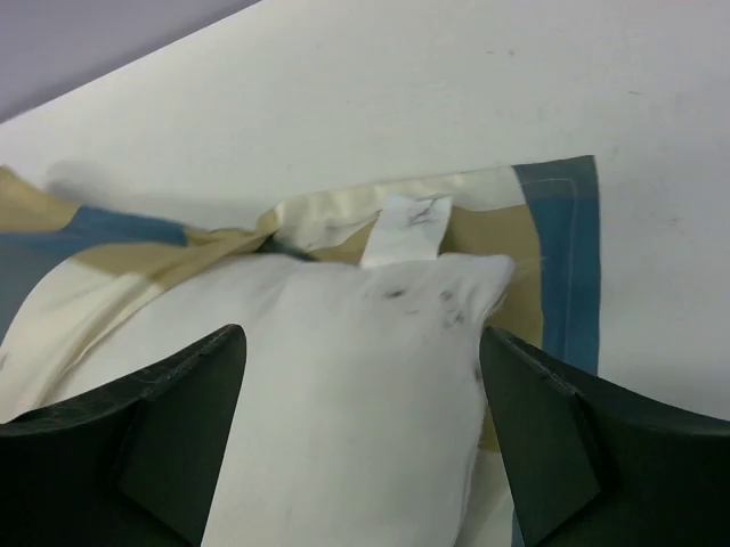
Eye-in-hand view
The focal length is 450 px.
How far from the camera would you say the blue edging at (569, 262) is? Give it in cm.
Around 30.2 centimeters
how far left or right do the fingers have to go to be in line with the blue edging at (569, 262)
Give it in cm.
14.3 centimeters right
